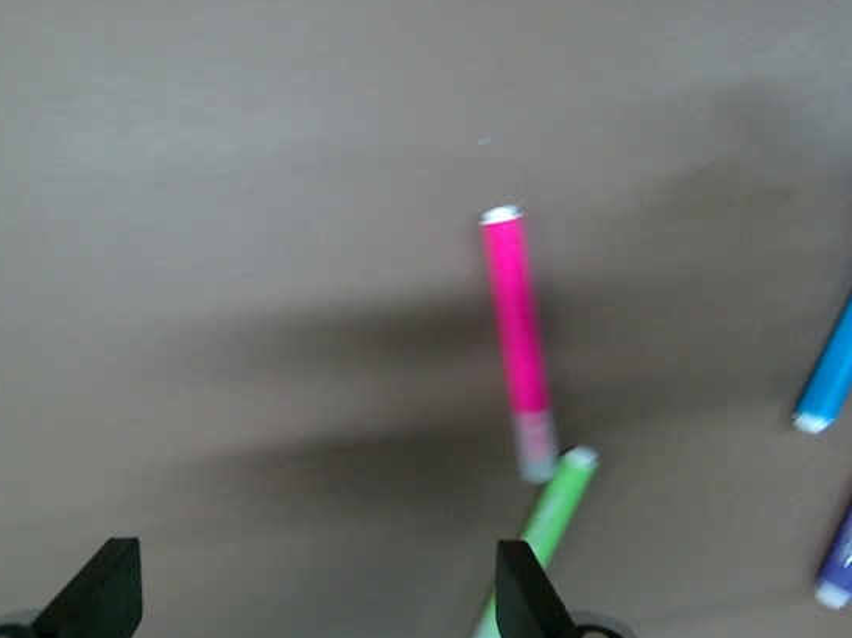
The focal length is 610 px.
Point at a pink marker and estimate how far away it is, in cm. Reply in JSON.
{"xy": [525, 364], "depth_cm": 27.8}
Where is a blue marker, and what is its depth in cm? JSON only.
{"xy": [818, 405], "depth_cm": 29.3}
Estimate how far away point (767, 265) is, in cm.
28.7
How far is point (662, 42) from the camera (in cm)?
26.1
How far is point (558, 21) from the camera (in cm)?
25.4
